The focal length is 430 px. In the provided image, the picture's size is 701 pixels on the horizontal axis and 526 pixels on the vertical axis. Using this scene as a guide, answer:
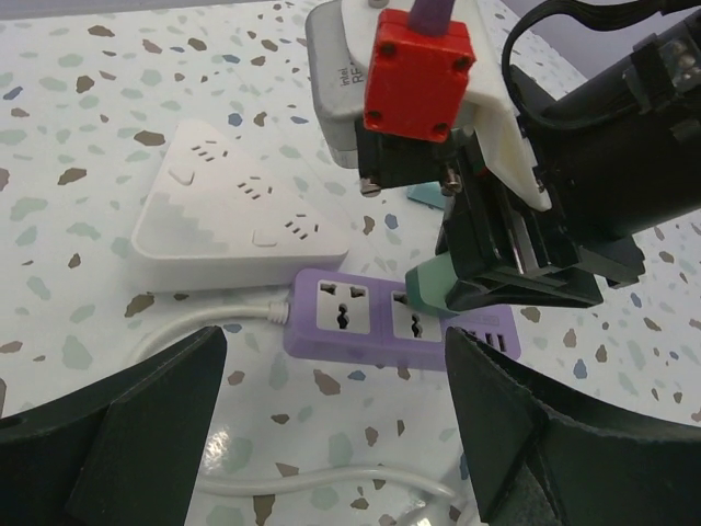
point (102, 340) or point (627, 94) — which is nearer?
point (627, 94)

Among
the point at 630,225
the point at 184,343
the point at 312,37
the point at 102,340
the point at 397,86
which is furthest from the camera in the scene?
the point at 102,340

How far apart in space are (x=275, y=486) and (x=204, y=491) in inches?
1.43

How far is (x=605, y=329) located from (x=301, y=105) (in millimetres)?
338

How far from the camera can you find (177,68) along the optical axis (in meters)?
0.37

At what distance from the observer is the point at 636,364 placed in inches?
14.26

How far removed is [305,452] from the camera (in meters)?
0.24

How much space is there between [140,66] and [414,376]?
1.098ft

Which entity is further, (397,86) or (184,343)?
(184,343)

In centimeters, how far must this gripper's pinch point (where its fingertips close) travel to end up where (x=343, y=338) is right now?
10.8

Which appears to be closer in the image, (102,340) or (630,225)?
(630,225)

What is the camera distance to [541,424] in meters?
0.07

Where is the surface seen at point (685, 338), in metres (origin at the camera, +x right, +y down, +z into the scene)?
(0.310, 0.068, 0.399)

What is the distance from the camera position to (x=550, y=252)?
0.417 feet

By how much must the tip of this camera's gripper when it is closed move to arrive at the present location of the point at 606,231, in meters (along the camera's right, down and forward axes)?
(0.095, -0.037, 0.000)

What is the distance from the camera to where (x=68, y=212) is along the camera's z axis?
0.27 metres

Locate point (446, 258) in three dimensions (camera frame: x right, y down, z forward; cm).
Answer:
(5.2, -0.5, 24.8)

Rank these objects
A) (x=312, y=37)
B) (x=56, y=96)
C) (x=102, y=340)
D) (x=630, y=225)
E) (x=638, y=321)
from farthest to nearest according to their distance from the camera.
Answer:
(x=638, y=321)
(x=56, y=96)
(x=102, y=340)
(x=630, y=225)
(x=312, y=37)

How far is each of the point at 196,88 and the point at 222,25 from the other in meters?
0.10

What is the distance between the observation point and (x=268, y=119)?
0.37 m

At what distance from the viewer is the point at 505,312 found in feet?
1.00

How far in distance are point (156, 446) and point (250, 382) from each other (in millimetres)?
161

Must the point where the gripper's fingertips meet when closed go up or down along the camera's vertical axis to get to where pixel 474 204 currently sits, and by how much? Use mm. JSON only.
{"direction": "up", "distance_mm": 44}

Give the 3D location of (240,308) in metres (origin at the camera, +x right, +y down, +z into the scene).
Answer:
(-0.075, 0.027, 0.273)

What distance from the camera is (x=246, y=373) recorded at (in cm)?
25.6

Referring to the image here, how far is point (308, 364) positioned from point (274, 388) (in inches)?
1.03

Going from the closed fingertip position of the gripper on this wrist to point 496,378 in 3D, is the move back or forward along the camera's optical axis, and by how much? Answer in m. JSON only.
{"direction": "back", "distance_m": 0.052}
